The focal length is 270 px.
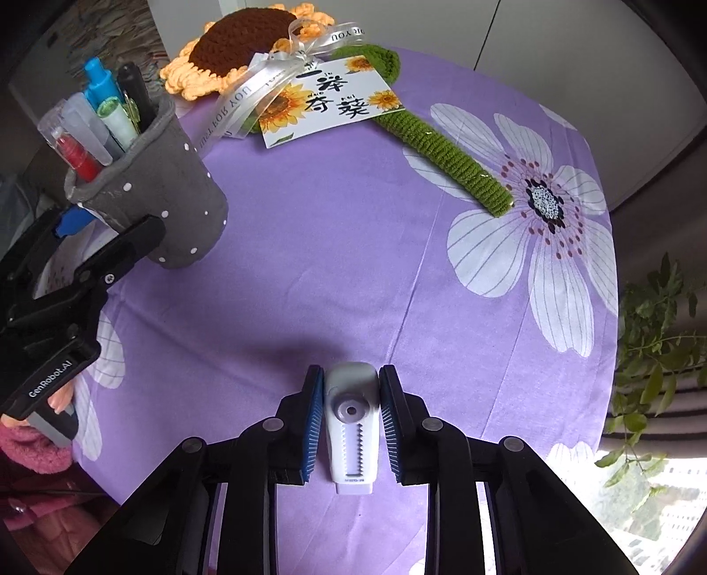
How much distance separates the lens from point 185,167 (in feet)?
0.355

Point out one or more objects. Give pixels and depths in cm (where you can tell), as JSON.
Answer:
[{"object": "green stem", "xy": [446, 151], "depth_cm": 16.9}, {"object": "plant", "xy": [654, 346]}, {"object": "crocheted sunflower", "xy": [248, 45]}, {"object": "sunflower card", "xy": [330, 102], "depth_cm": 17.2}, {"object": "white correction tape dispenser", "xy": [352, 420], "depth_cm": 11.0}]

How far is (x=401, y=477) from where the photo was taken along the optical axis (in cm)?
6.6

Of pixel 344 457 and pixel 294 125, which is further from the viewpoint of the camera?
pixel 294 125

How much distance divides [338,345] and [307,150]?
0.497 feet

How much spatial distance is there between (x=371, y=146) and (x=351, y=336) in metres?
0.151

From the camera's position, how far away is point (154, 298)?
0.512ft

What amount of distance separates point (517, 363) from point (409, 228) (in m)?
0.118

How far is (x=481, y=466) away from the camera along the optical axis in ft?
0.206

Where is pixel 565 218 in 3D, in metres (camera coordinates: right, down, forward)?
(0.200, -0.079, 0.187)

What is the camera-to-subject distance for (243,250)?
16.7cm

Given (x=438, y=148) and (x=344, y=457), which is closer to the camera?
(x=344, y=457)

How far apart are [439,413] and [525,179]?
0.212m

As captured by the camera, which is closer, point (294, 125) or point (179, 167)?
point (179, 167)

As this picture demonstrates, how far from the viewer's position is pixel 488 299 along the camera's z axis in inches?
6.50

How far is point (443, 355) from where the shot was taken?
0.155m

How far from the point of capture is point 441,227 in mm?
177

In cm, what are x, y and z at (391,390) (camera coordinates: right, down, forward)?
(1.5, 3.3, 9.8)
